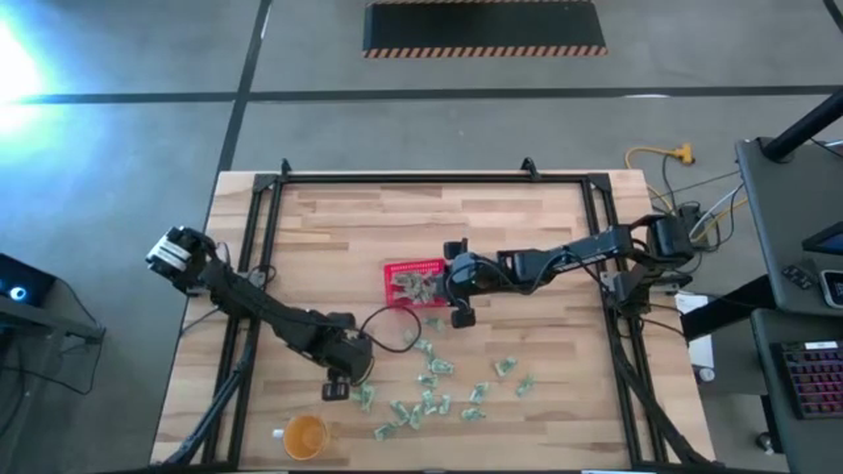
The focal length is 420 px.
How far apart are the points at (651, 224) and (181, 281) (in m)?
0.776
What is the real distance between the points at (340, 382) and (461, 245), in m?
0.386
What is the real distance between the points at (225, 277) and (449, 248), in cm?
45.1
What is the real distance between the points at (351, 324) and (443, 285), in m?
0.234
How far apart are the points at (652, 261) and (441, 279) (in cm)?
38.2
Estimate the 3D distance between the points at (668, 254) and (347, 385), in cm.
64.4
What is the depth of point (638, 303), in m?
0.902
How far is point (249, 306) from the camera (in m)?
0.691
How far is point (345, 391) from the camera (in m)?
0.855
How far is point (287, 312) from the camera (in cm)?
72.9
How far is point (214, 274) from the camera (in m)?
0.658
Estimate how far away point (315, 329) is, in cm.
75.0
